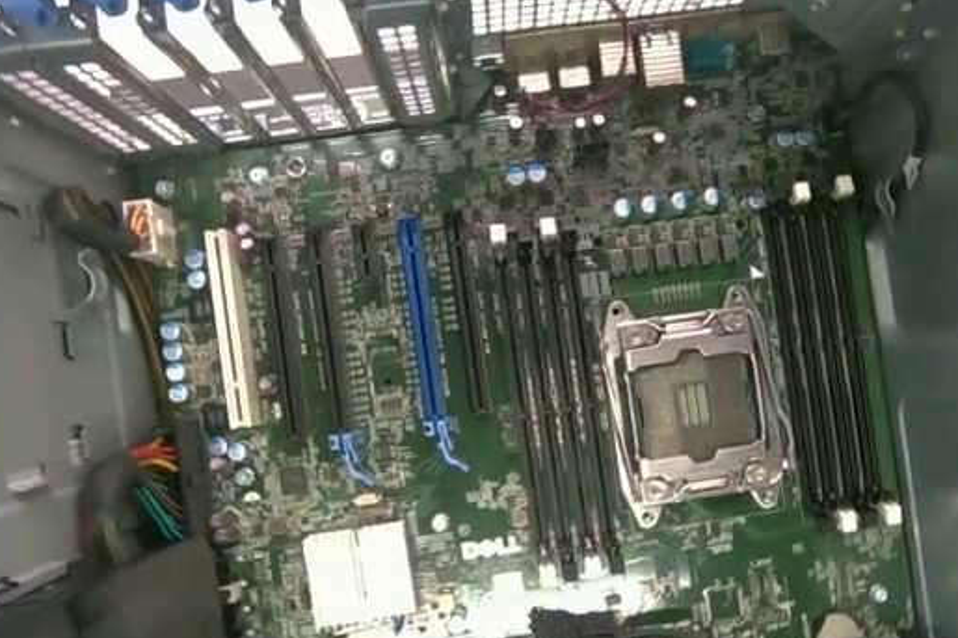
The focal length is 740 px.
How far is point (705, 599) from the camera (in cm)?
33.4
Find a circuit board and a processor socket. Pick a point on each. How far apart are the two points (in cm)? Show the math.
Circuit board: at (425, 283), depth ≈ 32.5 cm
Processor socket: at (698, 417), depth ≈ 33.3 cm
Difference in the image plane ≈ 13.7 cm
Depth difference = 33.3 − 32.5 = 0.8 cm
Distance = √(difference in the image plane² + depth difference²) = √(13.7² + 0.8²) = 13.7 cm
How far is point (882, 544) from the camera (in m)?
0.339
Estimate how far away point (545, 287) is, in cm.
33.0
